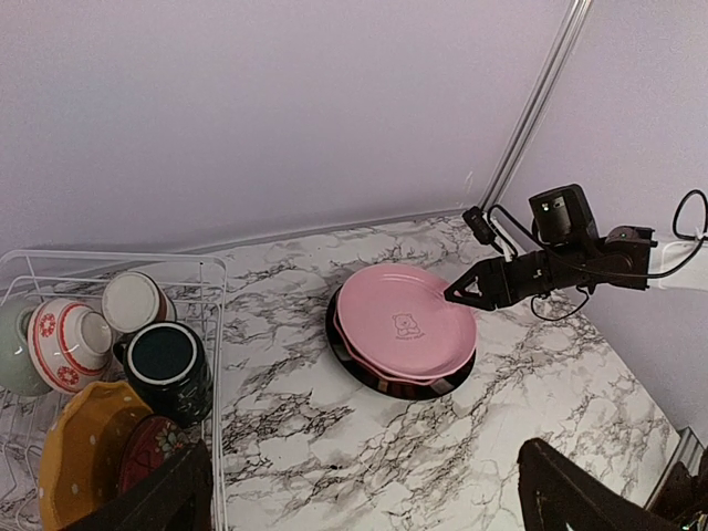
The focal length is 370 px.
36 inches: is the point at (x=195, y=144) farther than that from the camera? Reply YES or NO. NO.
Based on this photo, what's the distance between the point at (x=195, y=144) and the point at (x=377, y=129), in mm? 300 millimetres.
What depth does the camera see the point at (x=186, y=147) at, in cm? 45.8 centimetres.
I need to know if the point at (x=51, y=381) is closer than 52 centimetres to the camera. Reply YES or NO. YES.
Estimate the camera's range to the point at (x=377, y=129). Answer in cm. 60.2 centimetres.
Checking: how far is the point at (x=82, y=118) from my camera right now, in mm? 348 millimetres.
